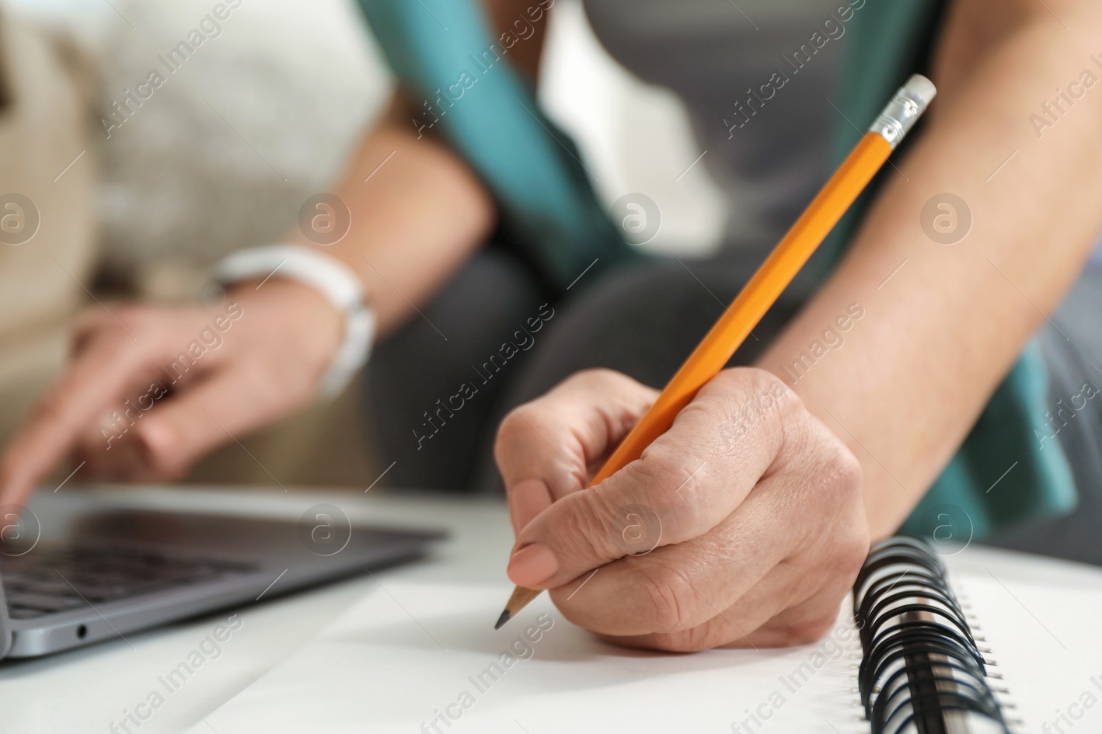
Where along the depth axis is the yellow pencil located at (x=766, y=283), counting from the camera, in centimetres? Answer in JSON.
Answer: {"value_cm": 34.7}
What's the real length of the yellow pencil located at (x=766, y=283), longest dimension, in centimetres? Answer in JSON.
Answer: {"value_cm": 17.5}
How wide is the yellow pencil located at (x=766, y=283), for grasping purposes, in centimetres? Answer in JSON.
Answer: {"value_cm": 0.7}
